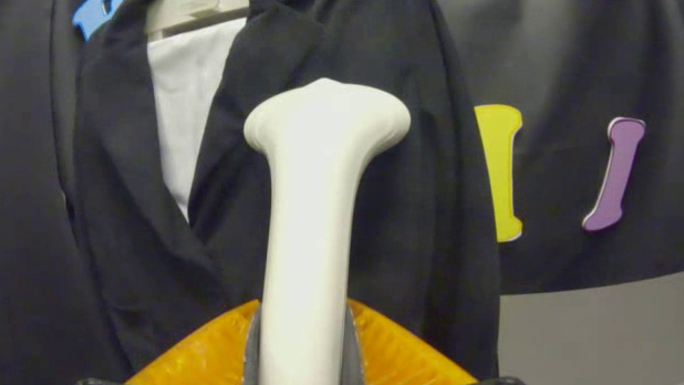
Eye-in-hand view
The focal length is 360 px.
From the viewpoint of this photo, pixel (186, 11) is 281 mm away.
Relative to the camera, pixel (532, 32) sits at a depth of 563 mm.
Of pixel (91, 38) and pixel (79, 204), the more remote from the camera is pixel (79, 204).
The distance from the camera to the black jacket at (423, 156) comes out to 256 mm.
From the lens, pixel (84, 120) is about 283 mm away.
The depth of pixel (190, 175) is 289 mm.
